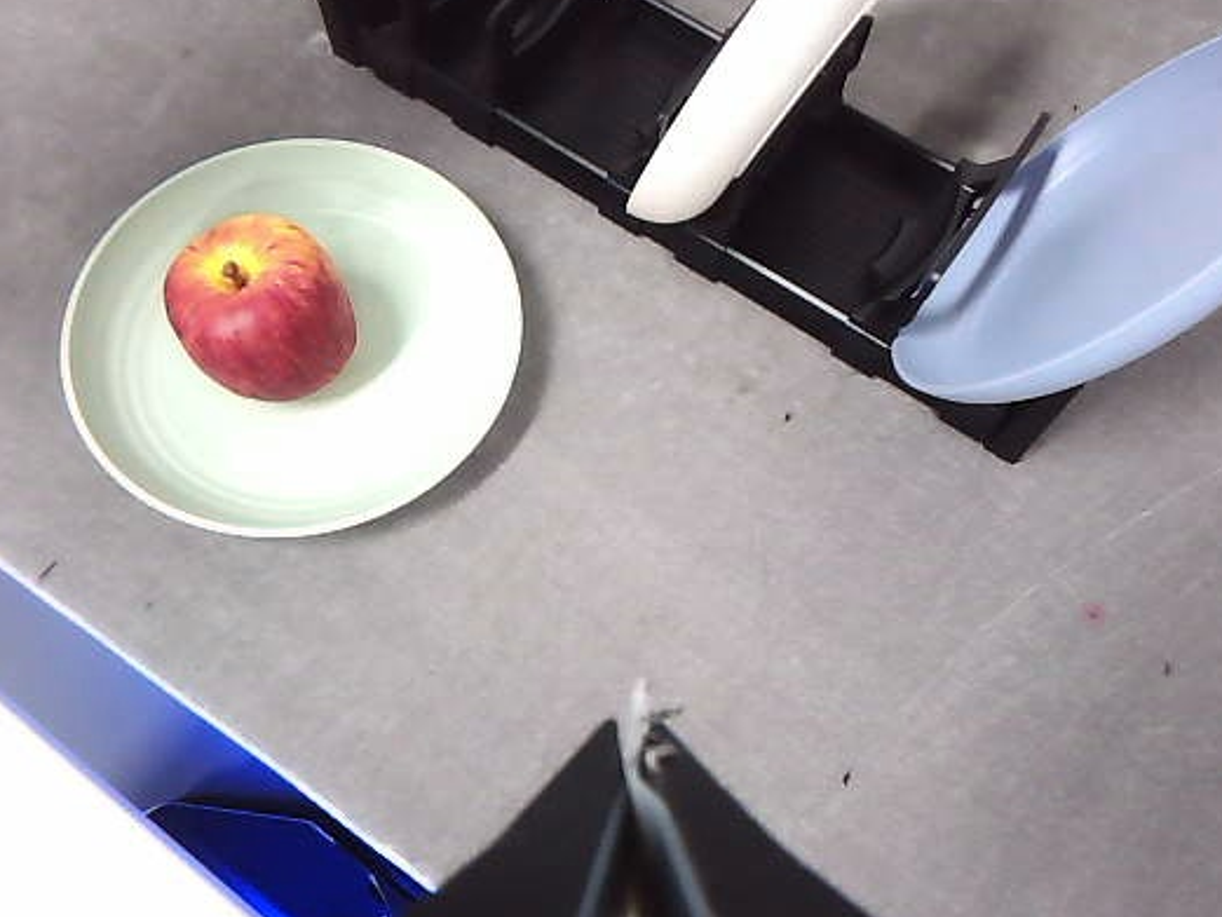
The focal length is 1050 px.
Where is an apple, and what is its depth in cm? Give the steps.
Pixel: (259, 303)
Endpoints: (188, 351), (337, 268)
Span in the image = sqrt((337 - 188)^2 + (351 - 268)^2) = 171 px
Real span ≈ 6.9 cm
Depth = focal length * real span / span in the image = 1050 * 6.9 / 171 = 42.4 cm
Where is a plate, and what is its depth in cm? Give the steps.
Pixel: (428, 338)
Endpoints: (62, 338), (521, 338)
Span in the image = 521 - 62 = 459 px
Real span ≈ 19.8 cm
Depth = focal length * real span / span in the image = 1050 * 19.8 / 459 = 45.3 cm
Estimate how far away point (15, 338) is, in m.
0.488
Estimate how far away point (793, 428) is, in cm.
49.1
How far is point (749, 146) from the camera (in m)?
0.398
